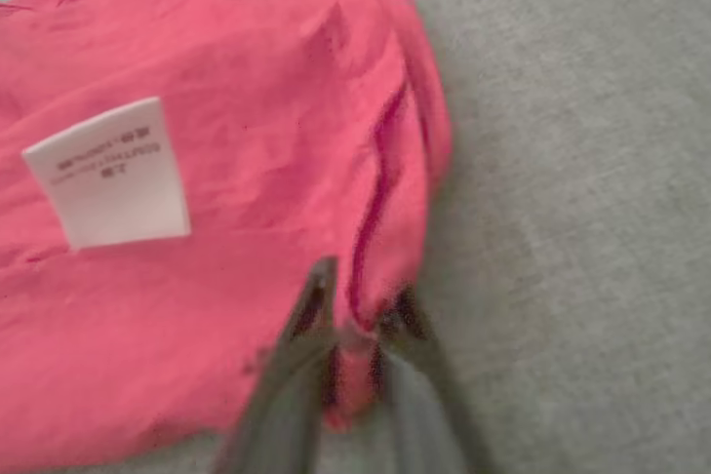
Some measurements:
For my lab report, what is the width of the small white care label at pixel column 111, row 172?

Roughly 0.027 m.

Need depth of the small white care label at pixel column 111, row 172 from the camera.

Depth: 0.099 m.

